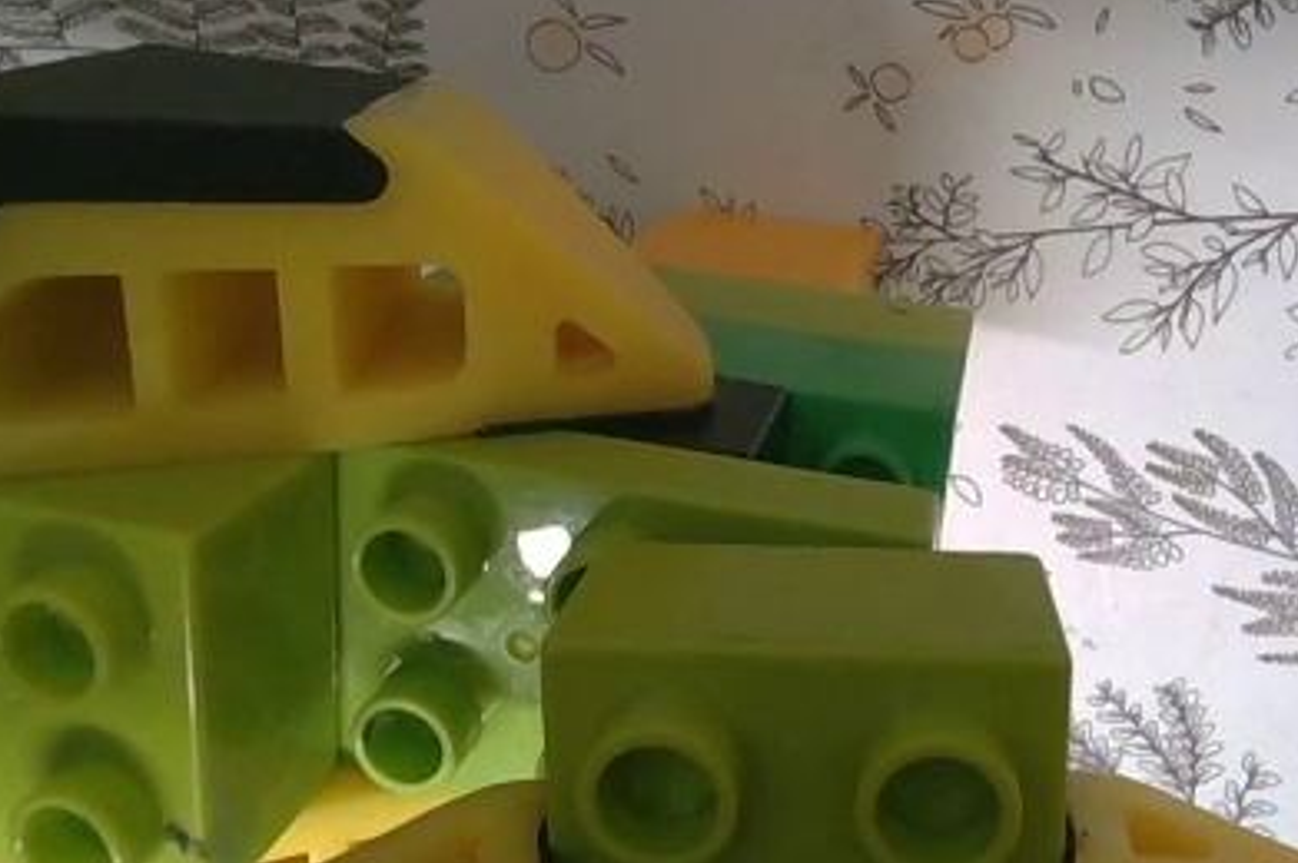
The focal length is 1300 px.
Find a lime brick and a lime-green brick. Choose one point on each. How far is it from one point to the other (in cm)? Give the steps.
Lime brick: pixel (466, 539), depth ~ 10.1 cm
Lime-green brick: pixel (808, 748), depth ~ 7.6 cm
Gap in the image plane ~ 2.7 cm
Depth gap = 10.1 - 7.6 = 2.5 cm
Total distance = sqrt(gap in the image plane**2 + depth gap**2) = sqrt(2.7**2 + 2.5**2) = 3.7 cm
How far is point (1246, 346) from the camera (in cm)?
19.1
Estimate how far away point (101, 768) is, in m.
0.091
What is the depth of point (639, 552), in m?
0.091
